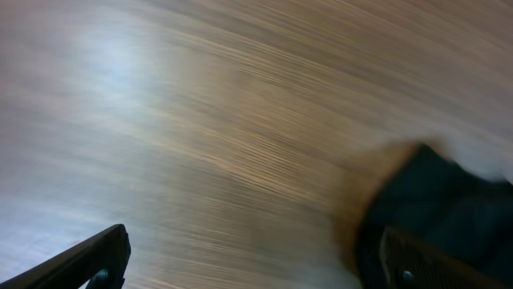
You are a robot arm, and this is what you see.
The approach-axis offset between the TCP and the black cloth seen at (450,207) is 15.5 centimetres.
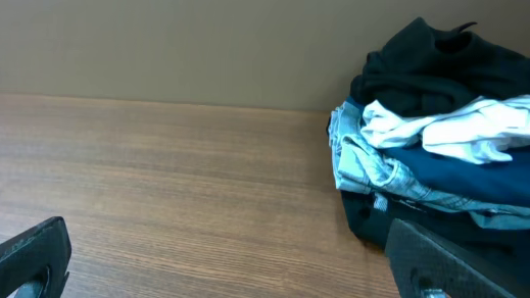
The approach-axis offset between the TCP and the black cloth seen at (437,67) is 27.2 centimetres.
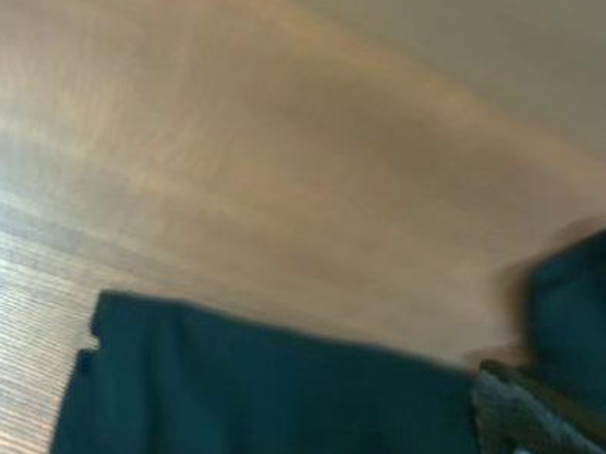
The approach-axis offset between the TCP and the black cloth seen at (211,398) is 12.6 centimetres.
